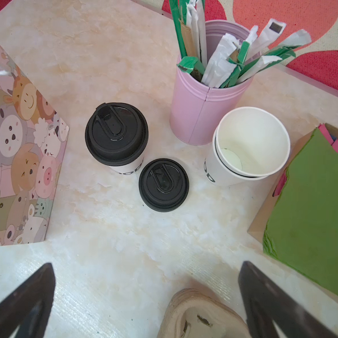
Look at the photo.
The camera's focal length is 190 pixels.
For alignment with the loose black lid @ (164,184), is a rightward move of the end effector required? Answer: yes
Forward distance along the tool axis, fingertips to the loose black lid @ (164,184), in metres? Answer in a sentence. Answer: Depth-wise, along the approach, the loose black lid @ (164,184) lies in front of the fingers by 0.216 m.
